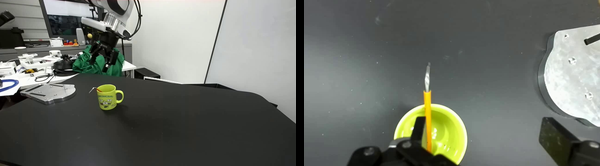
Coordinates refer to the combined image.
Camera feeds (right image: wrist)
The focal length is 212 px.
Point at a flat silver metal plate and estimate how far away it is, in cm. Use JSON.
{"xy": [586, 72], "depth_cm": 39.0}
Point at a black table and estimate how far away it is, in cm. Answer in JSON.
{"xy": [345, 67], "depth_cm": 33.4}
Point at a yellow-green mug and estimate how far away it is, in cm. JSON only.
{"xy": [449, 133], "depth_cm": 32.5}
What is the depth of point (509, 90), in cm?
38.0
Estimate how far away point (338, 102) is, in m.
0.33
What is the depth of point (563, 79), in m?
0.38
